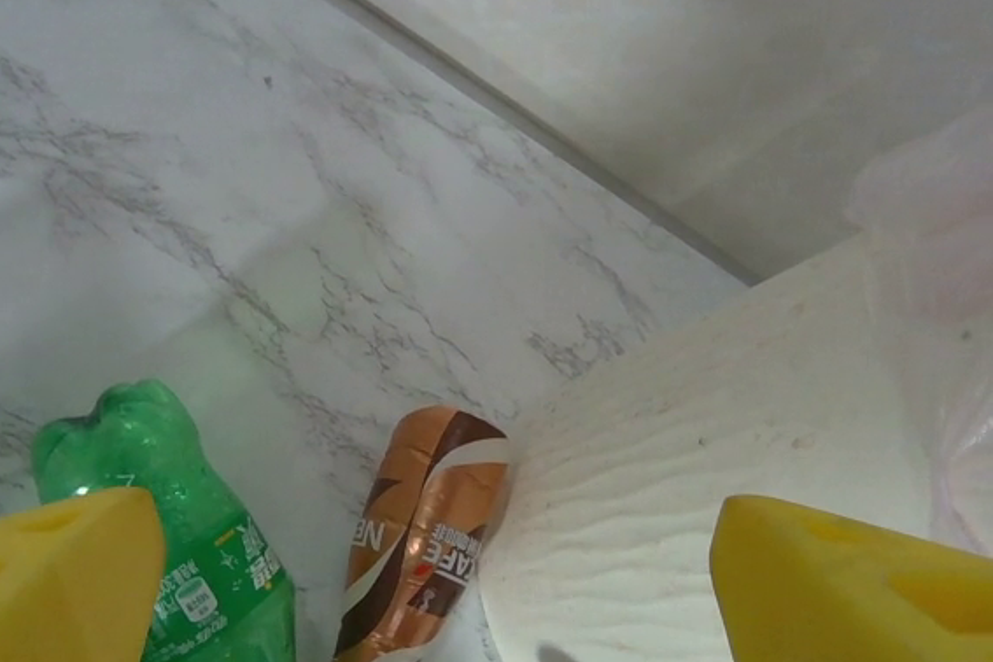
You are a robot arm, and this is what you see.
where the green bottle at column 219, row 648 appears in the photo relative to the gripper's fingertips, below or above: below
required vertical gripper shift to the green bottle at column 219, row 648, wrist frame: down 6.0in
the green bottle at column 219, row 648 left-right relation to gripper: left
